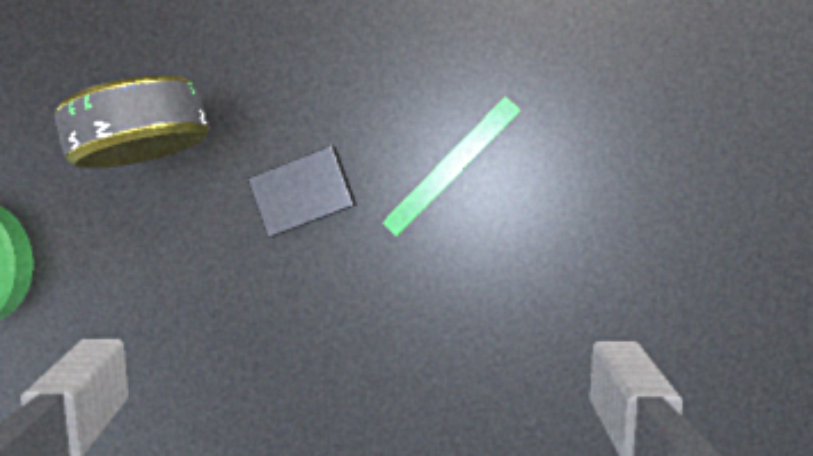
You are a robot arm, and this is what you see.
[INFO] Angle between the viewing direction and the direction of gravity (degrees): 9
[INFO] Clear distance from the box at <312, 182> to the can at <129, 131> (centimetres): 3.7
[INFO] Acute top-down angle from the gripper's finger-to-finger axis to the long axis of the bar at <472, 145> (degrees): 45
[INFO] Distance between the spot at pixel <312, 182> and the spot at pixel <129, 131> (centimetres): 11.2
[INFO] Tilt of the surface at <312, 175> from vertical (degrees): 90
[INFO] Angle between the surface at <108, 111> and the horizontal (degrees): 13
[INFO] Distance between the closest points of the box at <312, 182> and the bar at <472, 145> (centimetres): 2.1
